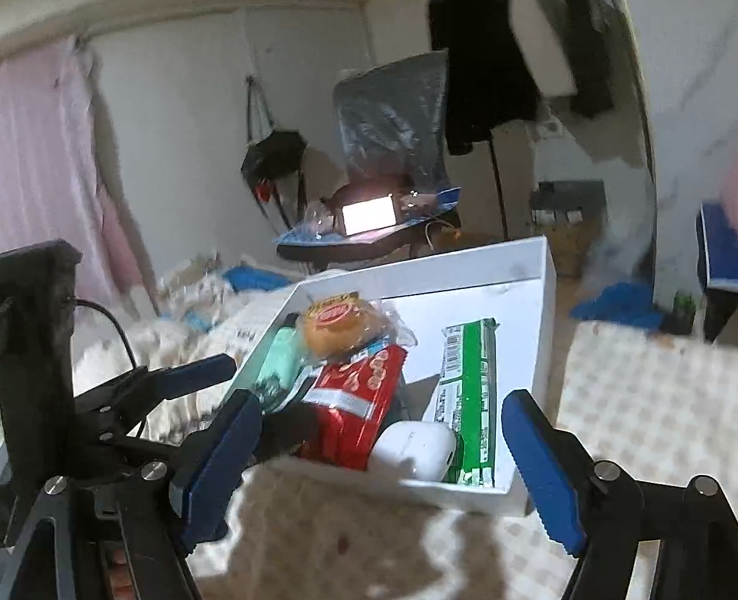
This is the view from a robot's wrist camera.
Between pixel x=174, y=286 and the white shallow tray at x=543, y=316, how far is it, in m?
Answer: Just about 1.558 metres.
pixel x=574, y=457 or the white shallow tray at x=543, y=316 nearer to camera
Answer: Pixel x=574, y=457, it seems.
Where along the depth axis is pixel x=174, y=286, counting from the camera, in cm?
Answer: Somewhere near 145.3 centimetres.
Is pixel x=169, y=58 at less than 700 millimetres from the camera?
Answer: No
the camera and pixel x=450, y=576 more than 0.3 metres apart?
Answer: No
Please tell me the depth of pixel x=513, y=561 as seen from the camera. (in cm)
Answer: That's 12.9 centimetres.
